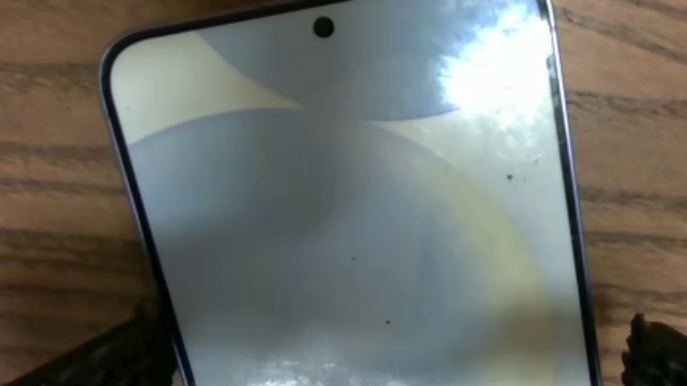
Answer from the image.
how far to strafe and how far to raise or lower to aim at the phone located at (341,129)
No need to be exact. -> Just 0.01 m to the left and 0.04 m up.
